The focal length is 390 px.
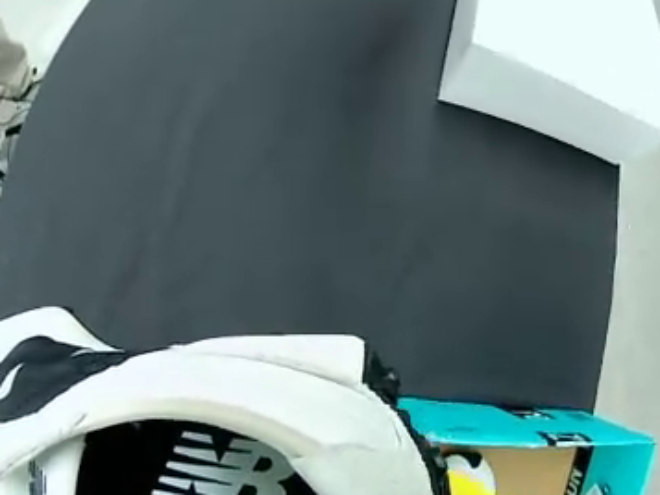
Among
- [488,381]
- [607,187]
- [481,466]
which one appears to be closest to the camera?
[481,466]

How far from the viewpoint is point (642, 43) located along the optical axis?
373 mm

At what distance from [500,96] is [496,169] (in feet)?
0.33

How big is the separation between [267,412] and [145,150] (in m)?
0.50

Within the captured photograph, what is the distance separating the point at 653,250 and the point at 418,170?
1502 mm

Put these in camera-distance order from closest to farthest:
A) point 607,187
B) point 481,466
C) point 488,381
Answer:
point 481,466 < point 488,381 < point 607,187

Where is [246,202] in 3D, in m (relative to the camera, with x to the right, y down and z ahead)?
(-0.102, -0.057, 0.467)

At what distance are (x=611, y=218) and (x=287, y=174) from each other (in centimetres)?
46.6

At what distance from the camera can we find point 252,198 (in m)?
0.47

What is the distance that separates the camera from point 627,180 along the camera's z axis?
4.315ft

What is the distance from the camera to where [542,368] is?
17.26 inches

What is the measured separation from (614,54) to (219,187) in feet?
1.73

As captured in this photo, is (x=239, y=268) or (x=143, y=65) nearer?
(x=239, y=268)

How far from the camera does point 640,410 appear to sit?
115.7 cm

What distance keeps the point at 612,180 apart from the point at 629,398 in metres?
1.27

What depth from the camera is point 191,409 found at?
0.07 m

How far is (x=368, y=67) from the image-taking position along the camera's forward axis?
499 millimetres

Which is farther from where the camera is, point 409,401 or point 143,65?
point 143,65

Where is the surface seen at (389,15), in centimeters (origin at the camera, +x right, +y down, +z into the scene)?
(6.4, -36.0, 51.7)

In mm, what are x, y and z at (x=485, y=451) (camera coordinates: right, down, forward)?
(193, 260, 417)

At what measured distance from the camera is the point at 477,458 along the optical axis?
367 millimetres

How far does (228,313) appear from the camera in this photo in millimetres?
447
